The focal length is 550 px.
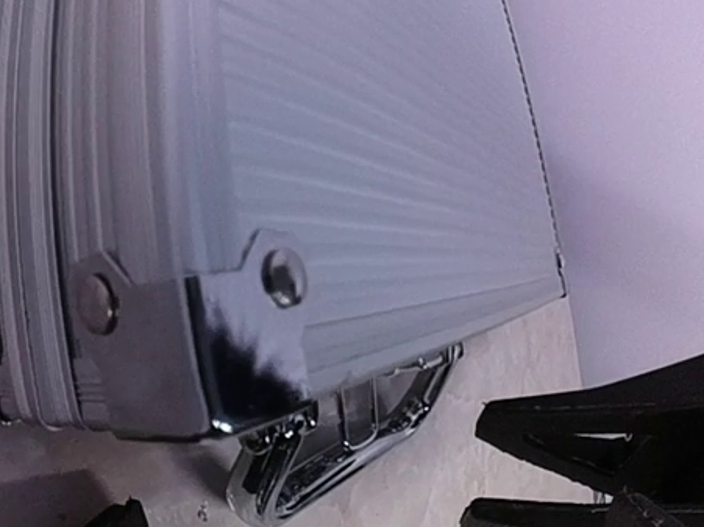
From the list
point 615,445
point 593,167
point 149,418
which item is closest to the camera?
point 149,418

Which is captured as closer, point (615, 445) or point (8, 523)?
point (8, 523)

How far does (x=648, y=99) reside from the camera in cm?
57.7

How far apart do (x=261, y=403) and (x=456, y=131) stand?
90 millimetres

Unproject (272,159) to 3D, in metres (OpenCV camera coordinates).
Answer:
(-0.009, -0.012, 0.061)

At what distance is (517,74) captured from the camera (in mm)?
207

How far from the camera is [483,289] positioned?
0.119 meters

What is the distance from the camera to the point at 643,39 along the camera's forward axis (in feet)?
1.872

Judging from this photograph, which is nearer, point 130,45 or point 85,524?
point 130,45

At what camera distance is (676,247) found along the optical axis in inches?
22.74

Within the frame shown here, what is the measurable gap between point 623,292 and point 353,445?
1.838 ft

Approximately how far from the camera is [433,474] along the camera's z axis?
0.222 m

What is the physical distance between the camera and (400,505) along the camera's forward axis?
19.4cm

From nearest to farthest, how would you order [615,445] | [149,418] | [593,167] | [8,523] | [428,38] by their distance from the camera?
[149,418] → [8,523] → [428,38] → [615,445] → [593,167]

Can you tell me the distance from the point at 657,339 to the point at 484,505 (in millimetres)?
577

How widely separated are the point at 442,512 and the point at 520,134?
6.36 inches

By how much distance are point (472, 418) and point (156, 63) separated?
25.3 centimetres

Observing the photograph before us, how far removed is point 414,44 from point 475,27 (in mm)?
67

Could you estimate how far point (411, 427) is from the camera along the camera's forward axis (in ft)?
0.613

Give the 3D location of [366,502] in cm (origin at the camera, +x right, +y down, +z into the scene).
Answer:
(0.4, 8.1, 17.4)

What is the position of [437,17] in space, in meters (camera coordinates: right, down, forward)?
(0.021, -0.062, 0.128)

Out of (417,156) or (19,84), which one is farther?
(417,156)

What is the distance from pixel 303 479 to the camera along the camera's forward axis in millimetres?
136
